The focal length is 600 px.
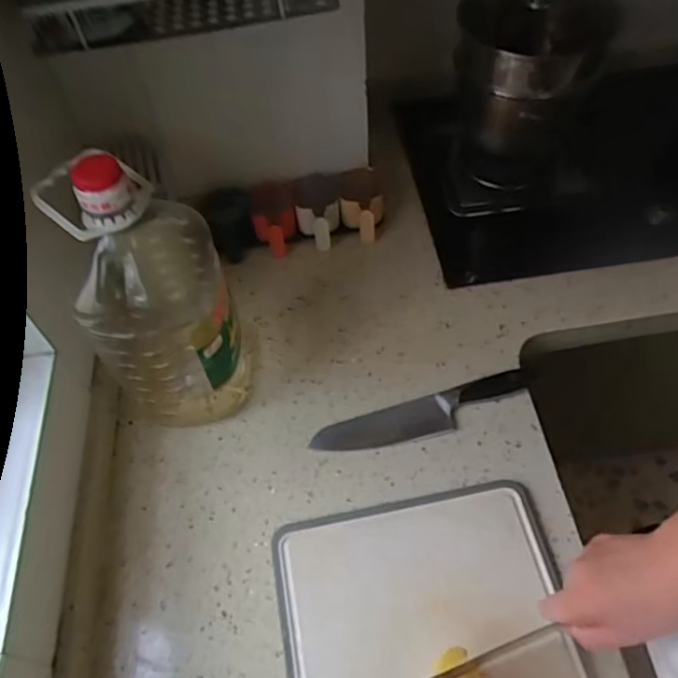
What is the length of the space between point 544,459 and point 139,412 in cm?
50.4

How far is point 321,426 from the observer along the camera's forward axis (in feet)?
2.464

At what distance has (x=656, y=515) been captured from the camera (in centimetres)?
138.6

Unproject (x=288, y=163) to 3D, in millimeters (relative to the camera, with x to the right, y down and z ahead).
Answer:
(-78, -267, 916)

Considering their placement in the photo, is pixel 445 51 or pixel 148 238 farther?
pixel 445 51

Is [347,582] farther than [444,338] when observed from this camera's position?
No

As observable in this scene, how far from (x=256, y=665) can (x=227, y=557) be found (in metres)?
0.113

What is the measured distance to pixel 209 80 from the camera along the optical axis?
2.459 ft

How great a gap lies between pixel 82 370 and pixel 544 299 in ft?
1.995

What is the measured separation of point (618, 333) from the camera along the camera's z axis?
83.4cm

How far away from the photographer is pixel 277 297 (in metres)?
0.862

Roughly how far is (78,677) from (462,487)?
0.435m

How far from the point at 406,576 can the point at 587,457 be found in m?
0.945

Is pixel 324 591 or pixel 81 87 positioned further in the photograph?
pixel 81 87

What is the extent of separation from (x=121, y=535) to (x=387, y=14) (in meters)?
1.010

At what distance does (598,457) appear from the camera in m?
1.409

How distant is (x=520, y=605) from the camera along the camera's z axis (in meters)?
0.595

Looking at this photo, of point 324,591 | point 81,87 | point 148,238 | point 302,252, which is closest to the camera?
point 324,591

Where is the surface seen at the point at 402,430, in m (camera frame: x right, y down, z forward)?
(0.078, 0.112, 0.737)

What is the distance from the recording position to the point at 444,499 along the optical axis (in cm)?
67.8

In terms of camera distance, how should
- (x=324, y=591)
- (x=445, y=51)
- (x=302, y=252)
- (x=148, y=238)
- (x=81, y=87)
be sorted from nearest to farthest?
(x=324, y=591)
(x=148, y=238)
(x=81, y=87)
(x=302, y=252)
(x=445, y=51)

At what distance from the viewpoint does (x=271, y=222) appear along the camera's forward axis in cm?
85.2

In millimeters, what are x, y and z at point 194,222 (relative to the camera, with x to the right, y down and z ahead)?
(-159, -129, 664)
